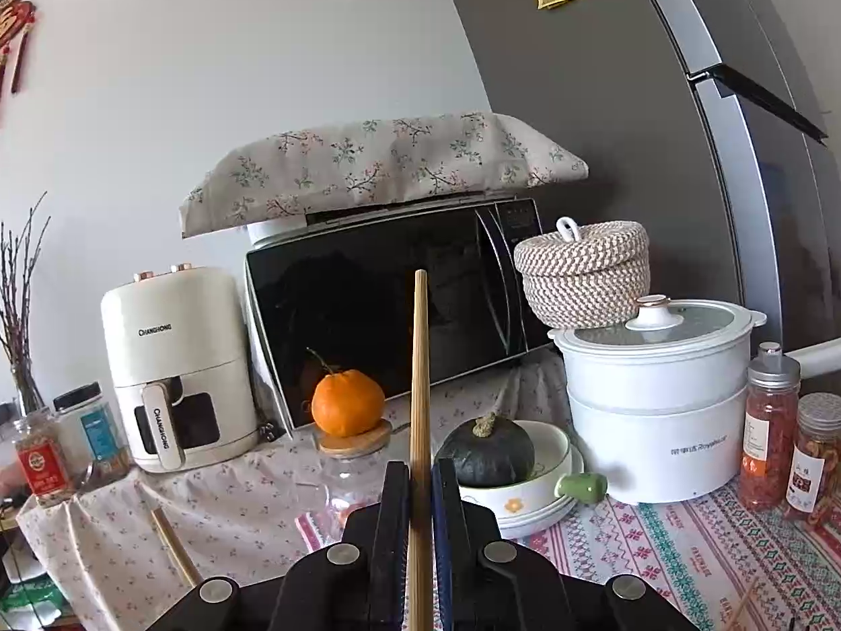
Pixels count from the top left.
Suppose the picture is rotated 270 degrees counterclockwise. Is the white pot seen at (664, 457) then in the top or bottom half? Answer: Bottom.
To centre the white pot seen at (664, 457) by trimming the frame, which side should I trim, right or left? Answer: Left.
